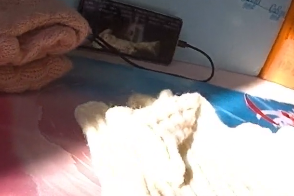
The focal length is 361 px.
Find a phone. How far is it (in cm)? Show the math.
Location: (135, 27)
Edges: (119, 51), (133, 4)
Size in the image = sqrt((133 - 119)^2 + (51 - 4)^2) = 49 px
Actual size: about 6.6 cm
Depth = focal length * actual size / size in the image = 361 * 6.6 / 49 = 48.6 cm
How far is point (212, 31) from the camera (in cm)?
55.9
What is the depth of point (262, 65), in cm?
67.1
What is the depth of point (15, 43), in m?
0.23
